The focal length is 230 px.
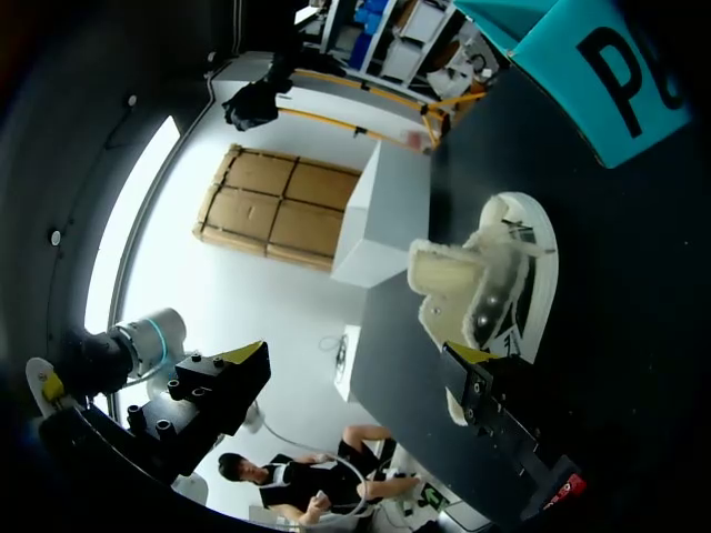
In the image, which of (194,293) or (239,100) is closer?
(239,100)

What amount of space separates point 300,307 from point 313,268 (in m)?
0.279

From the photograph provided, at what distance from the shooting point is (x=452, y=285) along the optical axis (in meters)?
0.229

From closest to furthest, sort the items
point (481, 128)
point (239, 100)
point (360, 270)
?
point (481, 128)
point (360, 270)
point (239, 100)

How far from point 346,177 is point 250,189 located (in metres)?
0.717

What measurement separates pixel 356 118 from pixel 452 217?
207.5 cm

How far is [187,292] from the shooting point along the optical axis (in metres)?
1.343

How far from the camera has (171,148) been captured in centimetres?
144.5

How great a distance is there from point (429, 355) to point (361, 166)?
178.3cm

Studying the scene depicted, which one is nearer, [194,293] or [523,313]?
[523,313]

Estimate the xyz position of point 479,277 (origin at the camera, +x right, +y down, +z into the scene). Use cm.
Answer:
(12.8, 1.3, 22.3)

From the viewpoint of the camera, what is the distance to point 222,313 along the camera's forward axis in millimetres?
1385

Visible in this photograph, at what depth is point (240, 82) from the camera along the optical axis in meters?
1.601

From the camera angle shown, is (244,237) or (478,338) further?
(244,237)

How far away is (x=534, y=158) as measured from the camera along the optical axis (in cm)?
21.6

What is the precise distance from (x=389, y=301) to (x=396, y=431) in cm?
33.0

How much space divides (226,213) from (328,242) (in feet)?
2.479

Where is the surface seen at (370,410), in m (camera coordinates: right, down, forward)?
(0.034, 0.370, 0.512)

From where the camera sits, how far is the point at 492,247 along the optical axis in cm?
18.1

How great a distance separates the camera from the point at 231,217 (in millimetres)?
1432

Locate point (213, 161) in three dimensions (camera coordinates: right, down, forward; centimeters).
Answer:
(-123.4, -88.4, 161.2)

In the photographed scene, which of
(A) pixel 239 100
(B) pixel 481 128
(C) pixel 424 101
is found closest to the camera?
(B) pixel 481 128

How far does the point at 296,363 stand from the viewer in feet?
4.752
